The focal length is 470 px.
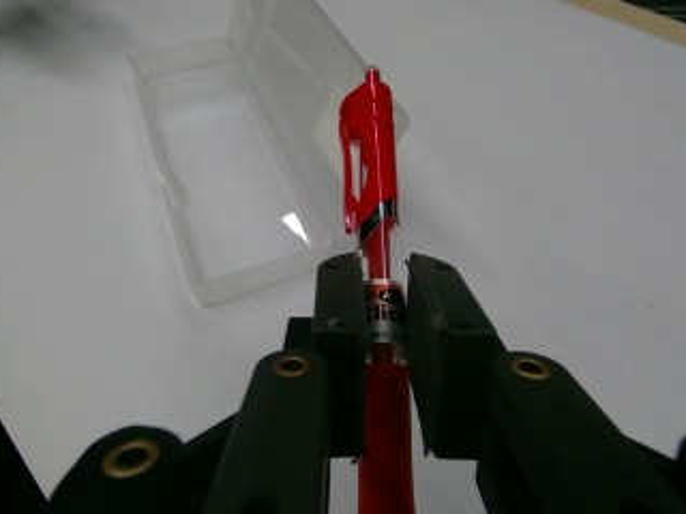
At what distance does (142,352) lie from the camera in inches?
8.44

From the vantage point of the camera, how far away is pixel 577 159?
0.295m

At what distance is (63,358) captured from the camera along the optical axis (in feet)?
0.694

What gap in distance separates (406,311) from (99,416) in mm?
163

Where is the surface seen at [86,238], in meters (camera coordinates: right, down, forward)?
(-0.141, -0.010, 0.252)

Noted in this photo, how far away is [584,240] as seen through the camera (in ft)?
0.842

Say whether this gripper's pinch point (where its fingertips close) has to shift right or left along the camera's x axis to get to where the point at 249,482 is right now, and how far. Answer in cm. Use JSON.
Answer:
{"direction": "left", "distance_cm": 1.7}

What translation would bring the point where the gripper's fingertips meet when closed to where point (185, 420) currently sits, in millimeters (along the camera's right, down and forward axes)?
(-74, 63, 83)

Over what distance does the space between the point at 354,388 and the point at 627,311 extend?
21.0cm

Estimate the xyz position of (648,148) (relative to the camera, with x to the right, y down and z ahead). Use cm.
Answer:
(19.8, -7.0, 30.3)

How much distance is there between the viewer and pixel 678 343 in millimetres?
221

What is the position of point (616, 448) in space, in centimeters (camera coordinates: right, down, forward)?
(3.0, 2.1, 5.1)

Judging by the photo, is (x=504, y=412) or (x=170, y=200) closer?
(x=504, y=412)

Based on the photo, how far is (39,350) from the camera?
0.214 meters

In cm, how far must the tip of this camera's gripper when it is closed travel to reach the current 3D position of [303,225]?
15.2

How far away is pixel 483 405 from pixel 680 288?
22.7 centimetres

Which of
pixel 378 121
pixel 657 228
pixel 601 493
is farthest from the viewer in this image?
pixel 657 228

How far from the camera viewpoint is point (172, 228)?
0.258 m

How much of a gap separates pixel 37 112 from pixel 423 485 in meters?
0.337

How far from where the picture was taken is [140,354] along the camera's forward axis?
213mm

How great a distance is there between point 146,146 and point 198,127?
0.035 m

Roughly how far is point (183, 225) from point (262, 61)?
129 mm

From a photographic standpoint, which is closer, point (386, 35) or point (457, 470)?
point (457, 470)

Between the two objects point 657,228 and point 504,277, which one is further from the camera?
point 657,228

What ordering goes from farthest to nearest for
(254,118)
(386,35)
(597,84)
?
(386,35) > (597,84) > (254,118)

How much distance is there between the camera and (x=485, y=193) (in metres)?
0.277

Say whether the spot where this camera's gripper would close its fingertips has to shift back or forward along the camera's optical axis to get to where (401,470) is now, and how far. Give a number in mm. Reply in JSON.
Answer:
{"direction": "back", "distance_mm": 28}
